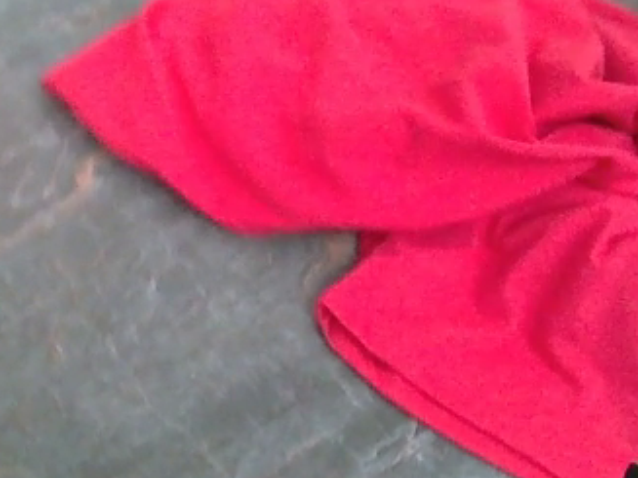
**Question:** Where in the image do you see the shirt, and how far from the camera (in inches)?
**Answer:** (469, 180), 12.4 inches

**Question:** How far is the spot at pixel (358, 477) from me, looking through this camera in inches? Just the number.
**Answer:** 10.5

**Question:** How far does the spot at pixel (80, 449) lie from the point of view of this shot in inches? Just the number.
**Answer:** 9.8

